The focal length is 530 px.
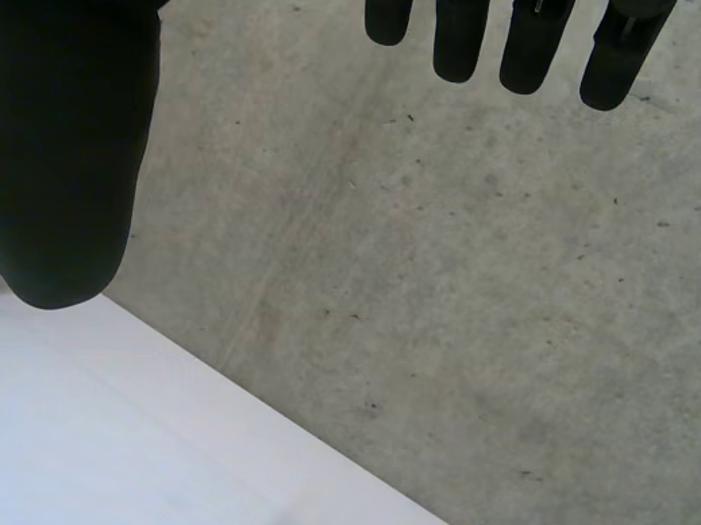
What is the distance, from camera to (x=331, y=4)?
69.3 centimetres

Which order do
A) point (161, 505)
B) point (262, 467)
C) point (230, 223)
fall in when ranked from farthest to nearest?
1. point (230, 223)
2. point (262, 467)
3. point (161, 505)

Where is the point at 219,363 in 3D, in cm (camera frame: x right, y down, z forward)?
(-18.2, 14.1, 75.1)

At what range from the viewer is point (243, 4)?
0.726 metres

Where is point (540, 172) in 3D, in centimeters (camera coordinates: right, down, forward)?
(22.9, -10.9, 63.0)

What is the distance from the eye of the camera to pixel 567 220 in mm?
623

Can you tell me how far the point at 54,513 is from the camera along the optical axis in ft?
1.319

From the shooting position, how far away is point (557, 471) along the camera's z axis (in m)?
0.635

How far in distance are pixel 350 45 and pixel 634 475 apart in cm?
63.2

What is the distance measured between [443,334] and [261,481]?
27.3cm

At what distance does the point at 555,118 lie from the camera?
24.53 inches

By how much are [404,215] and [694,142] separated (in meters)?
0.342

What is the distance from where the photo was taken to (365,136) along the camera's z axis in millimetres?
686

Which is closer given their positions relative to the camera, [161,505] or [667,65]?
[161,505]

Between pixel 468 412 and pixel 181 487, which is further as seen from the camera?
pixel 468 412

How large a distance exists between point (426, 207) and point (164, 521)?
0.438 metres

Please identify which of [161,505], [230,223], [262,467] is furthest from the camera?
[230,223]

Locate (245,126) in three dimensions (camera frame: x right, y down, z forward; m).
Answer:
(-0.144, -0.187, 0.730)

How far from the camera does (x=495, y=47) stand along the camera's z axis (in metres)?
0.639

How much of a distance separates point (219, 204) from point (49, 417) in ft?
1.144

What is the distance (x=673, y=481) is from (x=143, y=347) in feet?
2.183

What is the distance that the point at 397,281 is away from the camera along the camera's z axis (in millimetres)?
680
